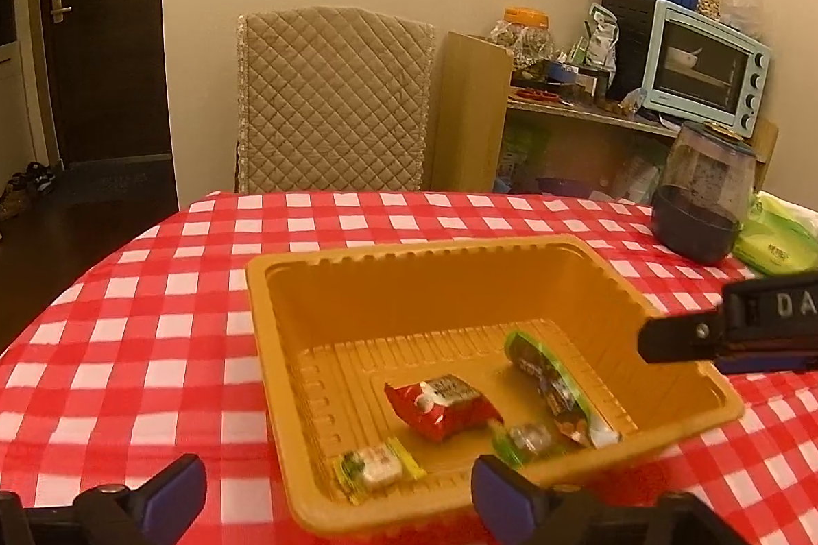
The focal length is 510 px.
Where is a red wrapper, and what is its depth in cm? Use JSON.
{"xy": [442, 406], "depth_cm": 28.3}
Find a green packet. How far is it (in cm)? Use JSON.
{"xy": [579, 422], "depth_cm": 28.6}
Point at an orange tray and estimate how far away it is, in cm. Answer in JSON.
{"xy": [343, 323], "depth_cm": 36.9}
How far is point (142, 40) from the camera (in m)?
2.371
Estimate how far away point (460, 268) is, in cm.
37.3
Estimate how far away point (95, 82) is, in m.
2.501
